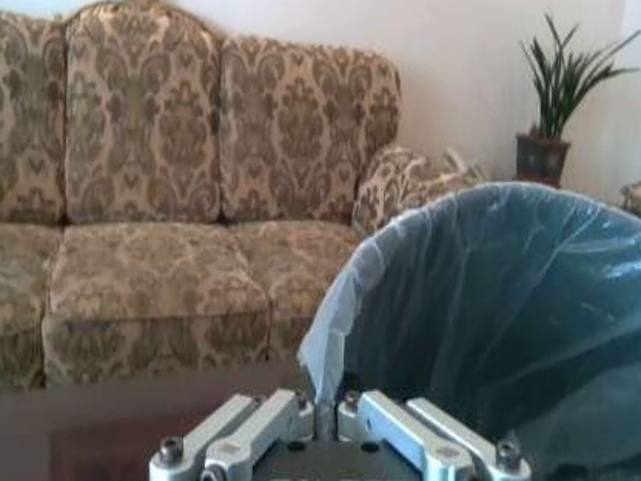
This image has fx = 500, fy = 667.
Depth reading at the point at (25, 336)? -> approximately 1.13 m
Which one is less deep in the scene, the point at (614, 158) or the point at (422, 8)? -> the point at (422, 8)
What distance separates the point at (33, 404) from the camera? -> approximately 0.80 m
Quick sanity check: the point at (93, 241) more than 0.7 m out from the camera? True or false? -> true
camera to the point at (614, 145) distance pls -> approximately 2.99 m
